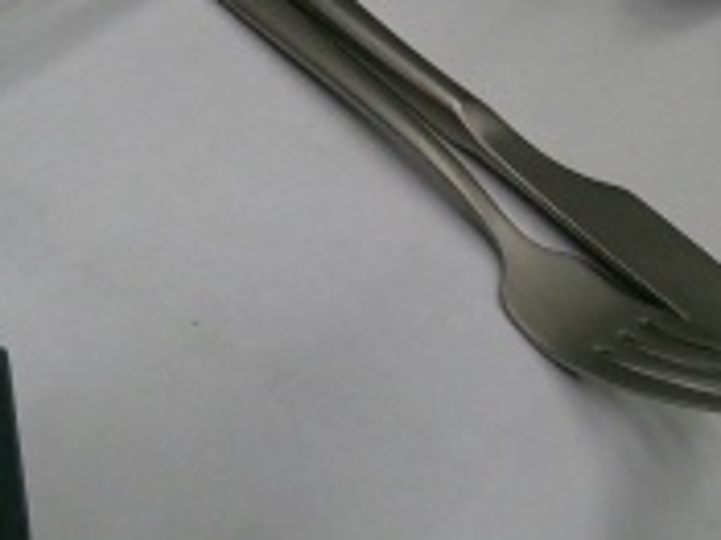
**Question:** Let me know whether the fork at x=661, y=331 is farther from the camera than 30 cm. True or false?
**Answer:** false

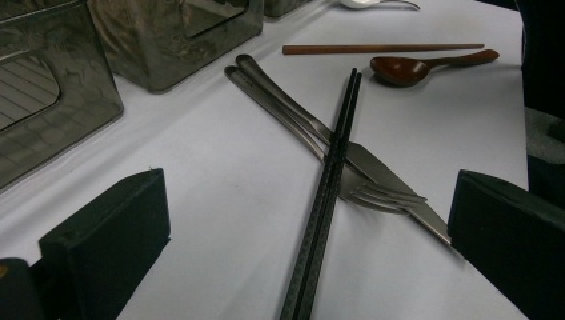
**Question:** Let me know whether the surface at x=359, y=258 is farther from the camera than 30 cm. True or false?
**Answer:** false

